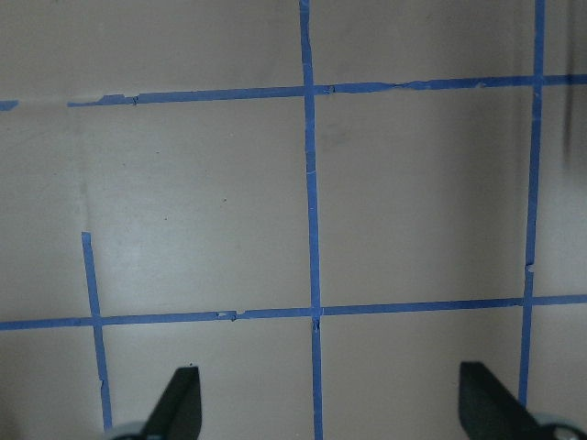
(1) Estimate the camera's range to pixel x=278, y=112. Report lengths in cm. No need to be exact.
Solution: 44 centimetres.
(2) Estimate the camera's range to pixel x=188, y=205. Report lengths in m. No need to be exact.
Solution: 0.46 metres.
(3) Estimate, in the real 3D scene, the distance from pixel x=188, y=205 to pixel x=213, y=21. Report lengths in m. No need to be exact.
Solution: 0.19 metres.
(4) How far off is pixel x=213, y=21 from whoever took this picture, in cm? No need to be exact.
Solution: 43 centimetres.
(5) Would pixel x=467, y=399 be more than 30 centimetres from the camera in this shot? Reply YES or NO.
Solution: NO.
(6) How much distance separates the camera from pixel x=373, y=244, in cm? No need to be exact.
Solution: 47 centimetres.
